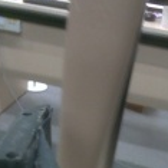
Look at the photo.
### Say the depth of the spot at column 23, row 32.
The camera is 153.5 cm from the spot at column 23, row 32.

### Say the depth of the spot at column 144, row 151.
The camera is 166.0 cm from the spot at column 144, row 151.

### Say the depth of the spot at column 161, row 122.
The camera is 199.4 cm from the spot at column 161, row 122.

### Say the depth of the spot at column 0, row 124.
The camera is 180.6 cm from the spot at column 0, row 124.

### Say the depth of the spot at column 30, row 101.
The camera is 191.2 cm from the spot at column 30, row 101.

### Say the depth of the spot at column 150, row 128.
The camera is 190.7 cm from the spot at column 150, row 128.

